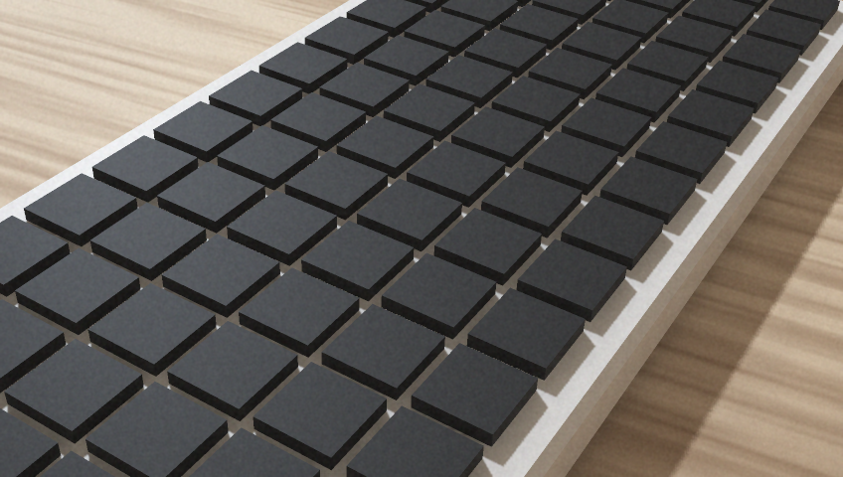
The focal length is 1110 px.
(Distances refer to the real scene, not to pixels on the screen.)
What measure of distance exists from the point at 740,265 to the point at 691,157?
0.088 ft

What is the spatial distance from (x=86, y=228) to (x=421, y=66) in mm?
99

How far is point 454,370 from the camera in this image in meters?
0.19

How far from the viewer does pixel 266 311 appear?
0.672ft

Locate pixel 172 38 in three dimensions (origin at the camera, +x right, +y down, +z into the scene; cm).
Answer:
(-7.3, -5.9, 32.6)

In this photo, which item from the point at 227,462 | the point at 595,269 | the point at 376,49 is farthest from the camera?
the point at 376,49

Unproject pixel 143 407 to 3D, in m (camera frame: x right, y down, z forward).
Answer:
(-0.046, 0.028, 0.184)

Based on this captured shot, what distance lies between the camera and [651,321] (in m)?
0.21

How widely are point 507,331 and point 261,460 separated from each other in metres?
0.05

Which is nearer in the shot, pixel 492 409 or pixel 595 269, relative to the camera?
pixel 492 409

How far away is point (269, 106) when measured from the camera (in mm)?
264

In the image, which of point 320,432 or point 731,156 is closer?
point 320,432

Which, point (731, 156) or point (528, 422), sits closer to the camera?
point (528, 422)

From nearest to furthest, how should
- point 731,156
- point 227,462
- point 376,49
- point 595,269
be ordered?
1. point 227,462
2. point 595,269
3. point 731,156
4. point 376,49

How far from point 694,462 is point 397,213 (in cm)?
7.7

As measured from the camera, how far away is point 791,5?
12.58 inches

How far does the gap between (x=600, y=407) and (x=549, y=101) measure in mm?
95

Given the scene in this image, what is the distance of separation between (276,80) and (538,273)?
0.308ft

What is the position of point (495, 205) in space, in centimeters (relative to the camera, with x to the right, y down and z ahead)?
(1.6, -0.7, 23.5)

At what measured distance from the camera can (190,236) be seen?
22.2 cm

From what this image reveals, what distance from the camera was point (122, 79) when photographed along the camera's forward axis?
30.6cm

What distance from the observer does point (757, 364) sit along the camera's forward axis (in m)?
0.22

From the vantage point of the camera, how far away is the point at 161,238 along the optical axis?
0.727 ft
